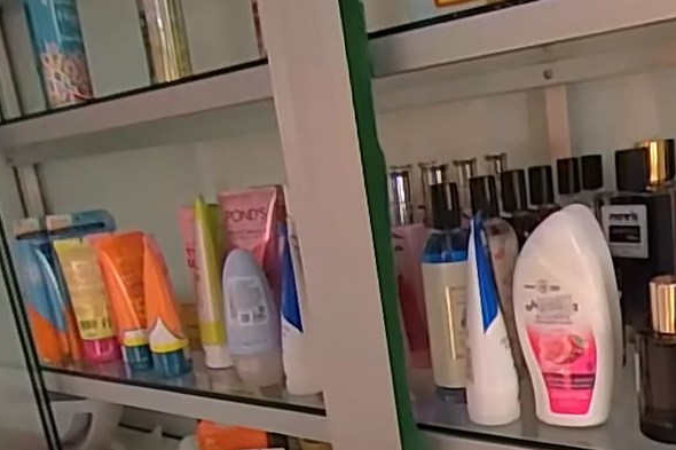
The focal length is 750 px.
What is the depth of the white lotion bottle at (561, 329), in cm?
45.4
